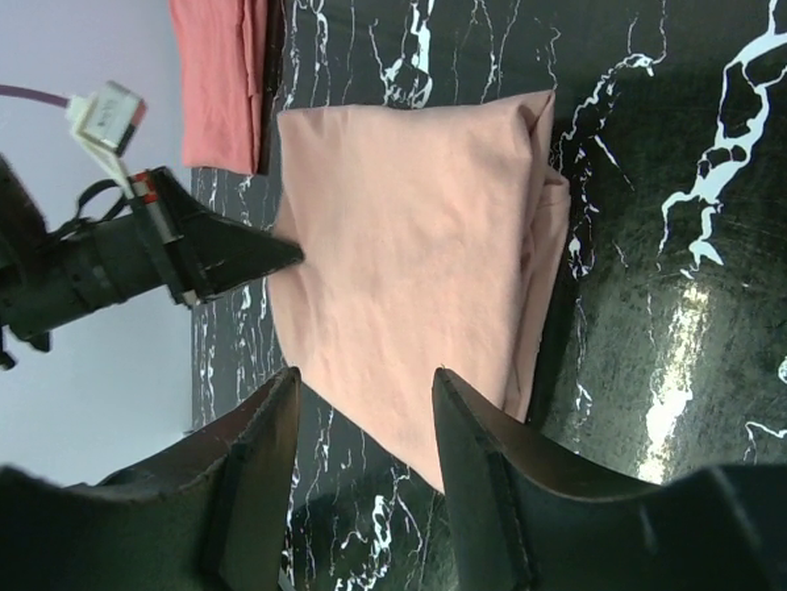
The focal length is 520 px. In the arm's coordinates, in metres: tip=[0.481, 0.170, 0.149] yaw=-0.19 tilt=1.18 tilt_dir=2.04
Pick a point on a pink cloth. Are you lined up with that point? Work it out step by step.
Pink cloth: pixel (425, 216)
Spot straight below the gripper: (625, 344)
Offset right in the picture ~ -0.095 m
Offset up in the picture ~ 0.063 m
Picture right, in the arm's axes = (cos(yaw), sin(yaw)) = (cos(-0.19), sin(-0.19)) = (0.982, -0.189)
Picture up, in the arm's axes = (-sin(yaw), cos(yaw)) = (0.189, 0.982)
Move = offset right * picture right + offset up * picture up = -0.095 * (0.982, -0.189) + 0.063 * (0.189, 0.982) = (-0.081, 0.080) m
Target = tip + move = (0.481, 0.170) + (-0.081, 0.080) = (0.400, 0.250) m
Distance to move = sqrt((-0.081)**2 + 0.080**2) = 0.114 m
Lined up (within 0.02 m)? 0.114 >= 0.02, so no
